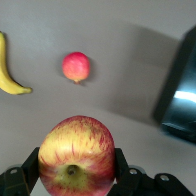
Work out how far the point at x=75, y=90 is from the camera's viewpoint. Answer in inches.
19.1 in
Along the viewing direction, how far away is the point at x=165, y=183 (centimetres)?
9.9 cm
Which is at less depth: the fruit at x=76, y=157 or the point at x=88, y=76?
the fruit at x=76, y=157
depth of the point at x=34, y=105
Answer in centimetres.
49.3 cm
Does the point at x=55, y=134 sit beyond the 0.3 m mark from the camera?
no
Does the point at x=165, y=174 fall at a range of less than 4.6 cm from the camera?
no
